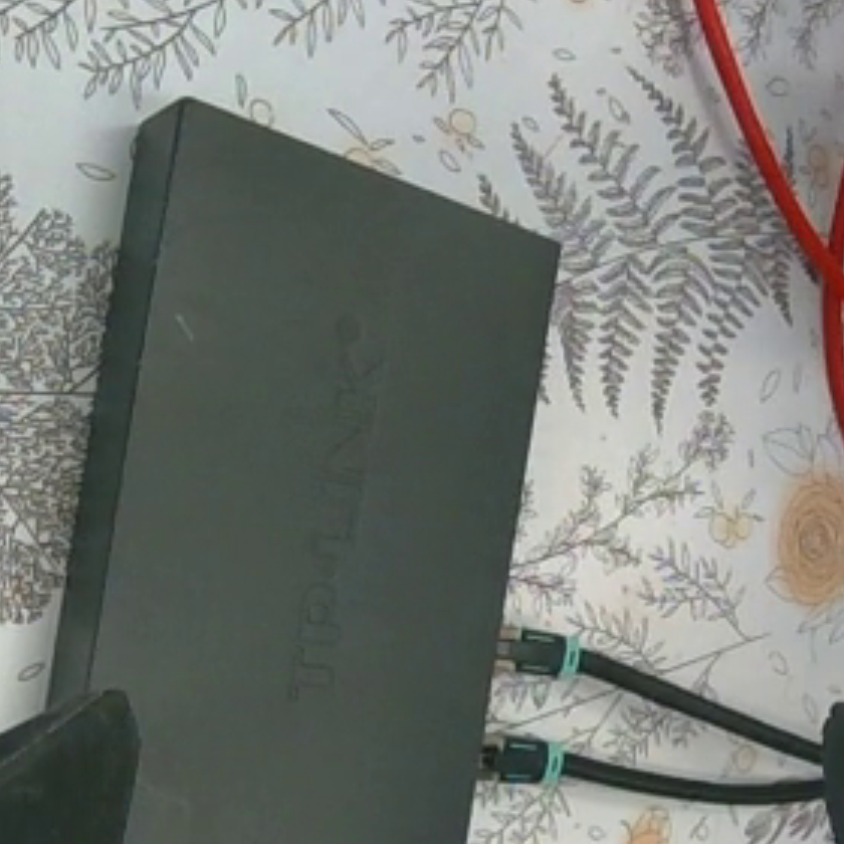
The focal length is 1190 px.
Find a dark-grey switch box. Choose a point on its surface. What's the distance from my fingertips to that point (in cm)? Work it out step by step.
Where the fingertips would meet: pixel (475, 730), depth ≈ 14.9 cm
Dark-grey switch box: pixel (324, 333), depth ≈ 25.5 cm
Forward = object depth - fingertip depth = 25.5 - 14.9 = 10.6 cm
Right of the fingertips ≈ -3.3 cm
Down from the fingertips ≈ -7.3 cm
Distance = sqrt(forward^2 + right^2 + down^2) = sqrt(10.6^2 + (-3.3)^2 + (-7.3)^2) = 13.3 cm
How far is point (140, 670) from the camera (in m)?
0.238
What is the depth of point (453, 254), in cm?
27.2
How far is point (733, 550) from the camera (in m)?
0.374
